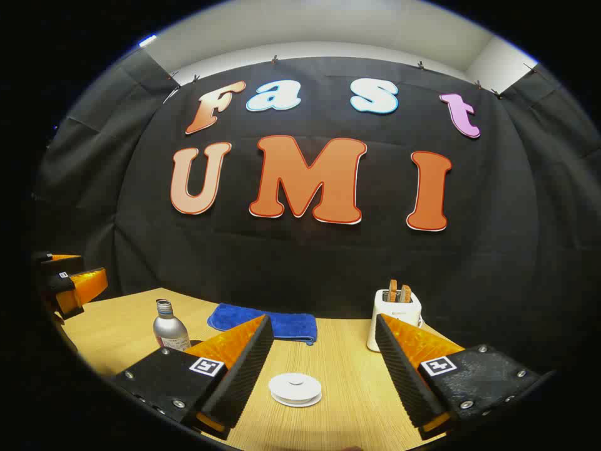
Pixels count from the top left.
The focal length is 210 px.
Check which of point x=245, y=212 and point x=200, y=349 is farther from the camera.
Options: point x=245, y=212 | point x=200, y=349
point x=245, y=212

Tell me: point x=211, y=142 or point x=405, y=315, which is nearer the camera?
Options: point x=211, y=142 | point x=405, y=315
point x=405, y=315

please estimate depth for point x=267, y=163
Options: 283.2 centimetres | 62.8 centimetres | 133.4 centimetres
62.8 centimetres

From the camera's viewpoint, is point x=276, y=361 closer in than point x=348, y=321?
Options: Yes | No
Yes

what's the real distance point x=348, y=321 to point x=245, y=212
Options: 33.6 centimetres | 54.7 centimetres
54.7 centimetres

